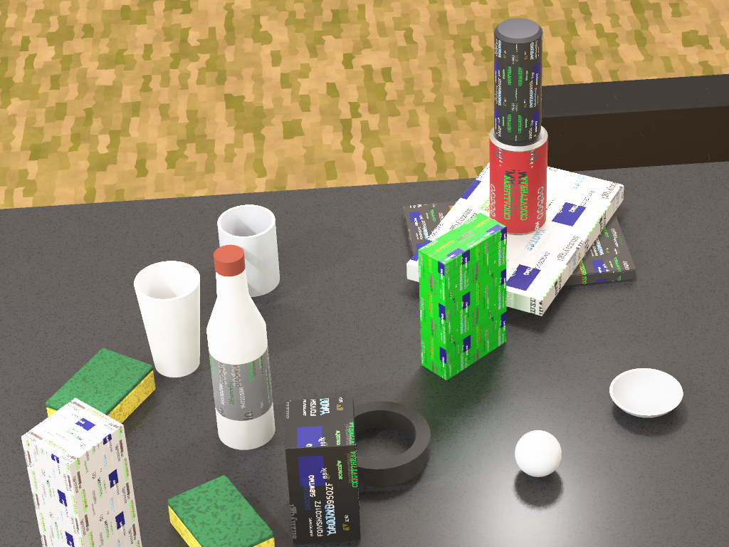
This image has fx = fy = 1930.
Do you know how wide the can seen at (517, 80) is?
A. 0.01 m
B. 0.03 m
C. 0.02 m
D. 0.05 m
D.
Using depth, how far is the cup seen at (171, 315) from the can seen at (517, 80)?
A. 0.89 m
B. 0.46 m
B.
Hey, how wide's the cup seen at (171, 315)?
A. 0.06 m
B. 0.17 m
C. 0.10 m
D. 0.29 m
A.
Along its longest axis, how long is the cup seen at (171, 315)?
A. 0.07 m
B. 0.13 m
B.
